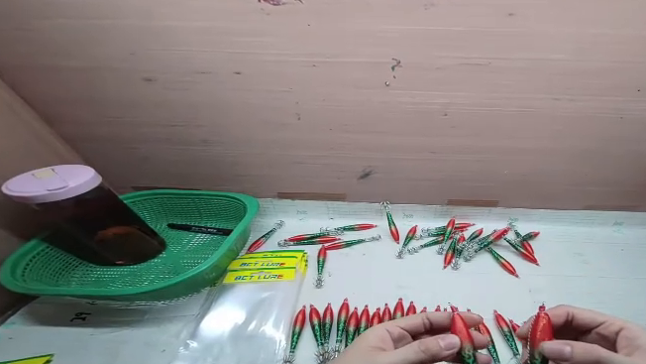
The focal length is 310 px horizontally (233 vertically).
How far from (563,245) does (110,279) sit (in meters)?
0.75

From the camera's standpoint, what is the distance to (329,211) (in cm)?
61.7

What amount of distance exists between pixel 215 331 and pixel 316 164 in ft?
1.11

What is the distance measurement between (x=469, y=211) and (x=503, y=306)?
0.23m

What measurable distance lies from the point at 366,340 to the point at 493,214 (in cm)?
42.5

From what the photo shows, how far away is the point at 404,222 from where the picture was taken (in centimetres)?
57.2

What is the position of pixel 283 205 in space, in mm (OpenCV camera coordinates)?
(-71, 61, 640)

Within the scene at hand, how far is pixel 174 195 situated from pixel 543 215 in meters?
0.67

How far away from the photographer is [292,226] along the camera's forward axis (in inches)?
24.14

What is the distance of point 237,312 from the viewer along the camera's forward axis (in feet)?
1.38

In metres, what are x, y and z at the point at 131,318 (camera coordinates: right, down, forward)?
(-0.258, 0.254, 0.484)

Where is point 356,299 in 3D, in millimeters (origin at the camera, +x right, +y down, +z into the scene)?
(44, 222, 424)

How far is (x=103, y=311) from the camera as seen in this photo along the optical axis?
0.51 meters

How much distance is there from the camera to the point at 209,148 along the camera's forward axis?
22.62 inches

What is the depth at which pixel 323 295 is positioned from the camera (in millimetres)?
449

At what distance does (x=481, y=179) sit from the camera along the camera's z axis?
18.82 inches

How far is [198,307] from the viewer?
0.48 meters

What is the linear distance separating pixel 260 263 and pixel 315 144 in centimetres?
25.7
